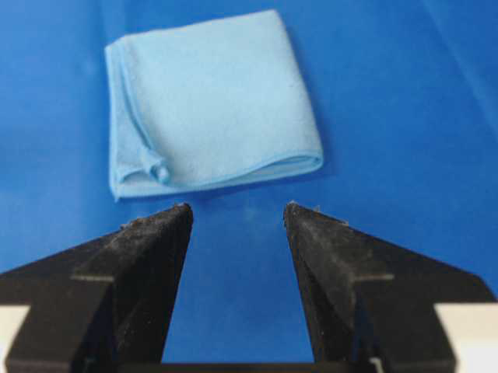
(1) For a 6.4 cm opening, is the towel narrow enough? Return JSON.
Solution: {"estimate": false}
